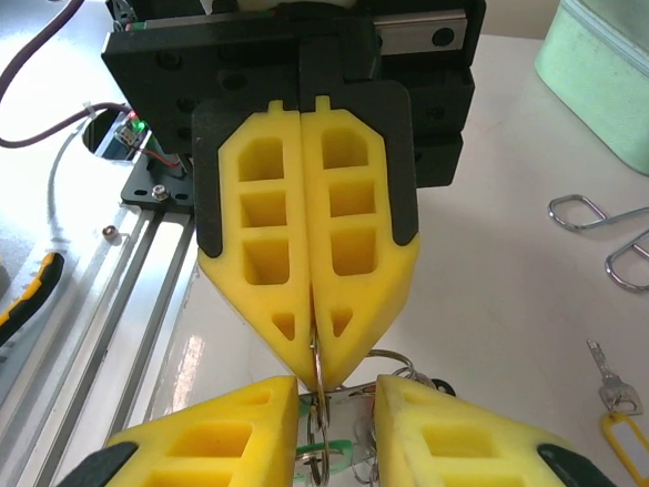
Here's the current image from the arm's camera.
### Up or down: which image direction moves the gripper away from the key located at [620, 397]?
up

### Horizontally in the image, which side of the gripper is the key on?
right

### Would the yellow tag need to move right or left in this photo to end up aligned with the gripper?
left

